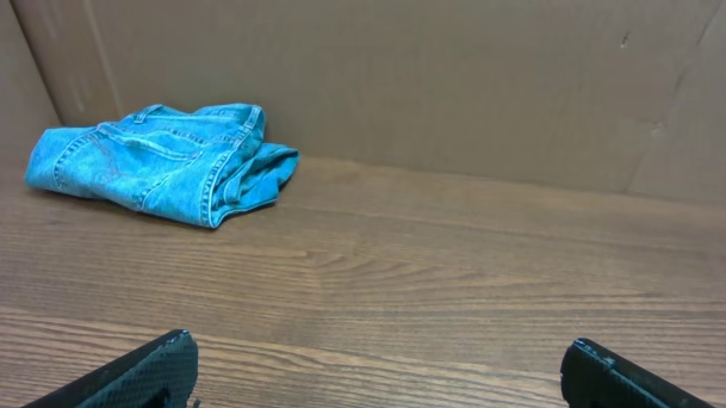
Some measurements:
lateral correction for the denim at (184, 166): Left.
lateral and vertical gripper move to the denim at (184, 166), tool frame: Left 22.9cm; down 7.2cm.
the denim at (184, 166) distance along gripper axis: 35.2cm.
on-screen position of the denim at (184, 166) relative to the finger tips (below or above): Above.
